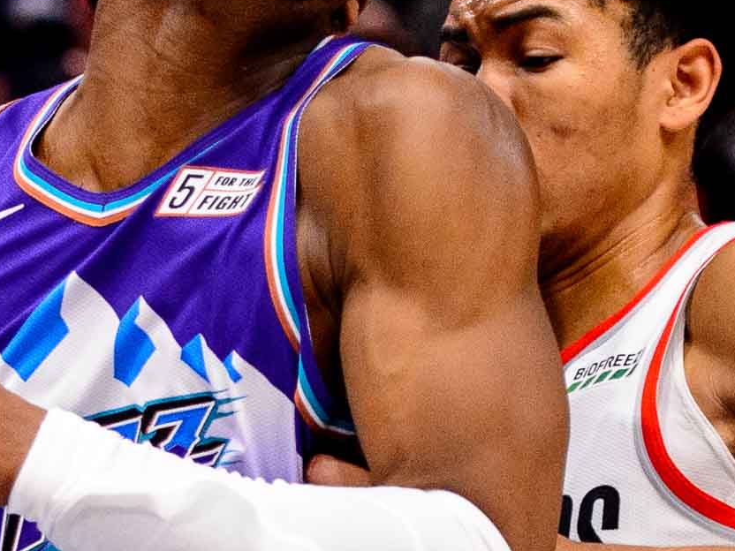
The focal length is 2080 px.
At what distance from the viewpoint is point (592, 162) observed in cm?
331

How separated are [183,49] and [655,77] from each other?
0.96 meters

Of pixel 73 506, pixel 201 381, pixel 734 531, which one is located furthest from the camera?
pixel 734 531

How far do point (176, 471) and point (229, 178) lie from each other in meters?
0.57

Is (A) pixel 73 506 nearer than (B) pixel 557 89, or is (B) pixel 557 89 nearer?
(A) pixel 73 506

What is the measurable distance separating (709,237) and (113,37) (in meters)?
0.98

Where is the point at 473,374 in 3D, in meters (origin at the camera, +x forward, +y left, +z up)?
(2.32, -0.12, -0.11)

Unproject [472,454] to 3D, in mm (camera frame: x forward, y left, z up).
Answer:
(2294, -115, -196)

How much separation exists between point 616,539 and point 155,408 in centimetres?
82

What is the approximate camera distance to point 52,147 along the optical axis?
2901mm

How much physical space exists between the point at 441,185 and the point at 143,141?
1.74 ft

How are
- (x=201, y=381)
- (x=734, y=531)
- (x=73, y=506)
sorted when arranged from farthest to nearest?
(x=734, y=531), (x=201, y=381), (x=73, y=506)

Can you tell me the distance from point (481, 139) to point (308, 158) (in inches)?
9.2

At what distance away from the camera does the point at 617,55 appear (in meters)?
3.36

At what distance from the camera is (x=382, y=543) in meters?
2.19

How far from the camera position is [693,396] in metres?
3.04

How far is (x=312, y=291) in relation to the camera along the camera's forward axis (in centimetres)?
254

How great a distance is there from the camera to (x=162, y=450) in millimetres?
2456

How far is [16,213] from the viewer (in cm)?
278

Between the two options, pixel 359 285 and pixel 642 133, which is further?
pixel 642 133

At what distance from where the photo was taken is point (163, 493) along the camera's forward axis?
215cm

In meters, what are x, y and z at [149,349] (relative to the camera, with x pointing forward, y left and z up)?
(2.56, 0.27, -0.09)

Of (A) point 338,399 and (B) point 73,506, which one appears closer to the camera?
(B) point 73,506
